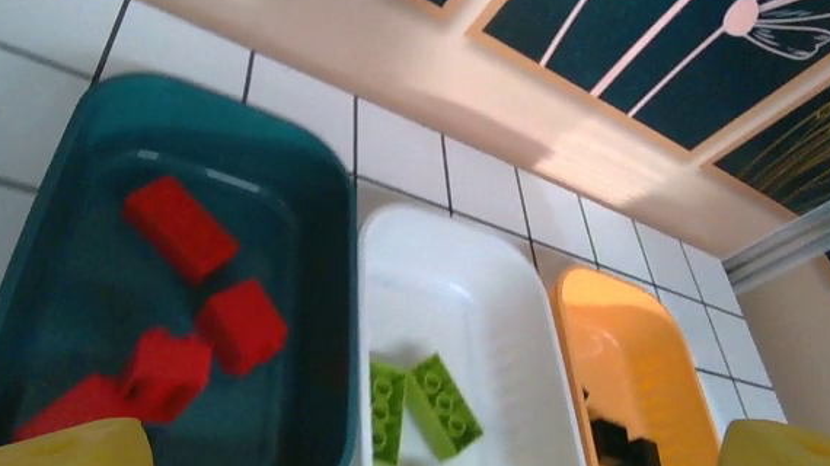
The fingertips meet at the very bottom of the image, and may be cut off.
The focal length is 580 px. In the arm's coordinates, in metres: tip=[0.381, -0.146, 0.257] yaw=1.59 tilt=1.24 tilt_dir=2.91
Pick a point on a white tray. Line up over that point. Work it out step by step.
White tray: pixel (529, 322)
Going straight down, the gripper lands: below the picture
Gap right in the picture ~ 0.228 m
Gap up in the picture ~ 0.197 m
Picture right, in the arm's axes = (cos(yaw), sin(yaw)) = (cos(1.59), sin(1.59)) = (-0.019, 1.000)
Picture up, in the arm's axes = (-sin(yaw), cos(yaw)) = (-1.000, -0.019)
Move = gap right * picture right + gap up * picture up = 0.228 * (-0.019, 1.000) + 0.197 * (-1.000, -0.019) = (-0.201, 0.224) m
Goal = tip + move = (0.381, -0.146) + (-0.201, 0.224) = (0.180, 0.078) m
Length of the move = sqrt((-0.201)**2 + 0.224**2) = 0.301 m
Lined up already (within 0.02 m)? 0.301 >= 0.02, so no
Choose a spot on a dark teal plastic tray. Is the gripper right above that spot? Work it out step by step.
Dark teal plastic tray: pixel (63, 278)
Going straight down, the gripper lands: below the picture
Gap right in the picture ~ -0.070 m
Gap up in the picture ~ 0.145 m
Picture right, in the arm's axes = (cos(yaw), sin(yaw)) = (cos(1.59), sin(1.59)) = (-0.019, 1.000)
Picture up, in the arm's axes = (-sin(yaw), cos(yaw)) = (-1.000, -0.019)
Move = gap right * picture right + gap up * picture up = -0.070 * (-0.019, 1.000) + 0.145 * (-1.000, -0.019) = (-0.144, -0.073) m
Goal = tip + move = (0.381, -0.146) + (-0.144, -0.073) = (0.237, -0.219) m
Length of the move = sqrt((-0.144)**2 + (-0.073)**2) = 0.161 m
Lined up (within 0.02 m)? 0.161 >= 0.02, so no
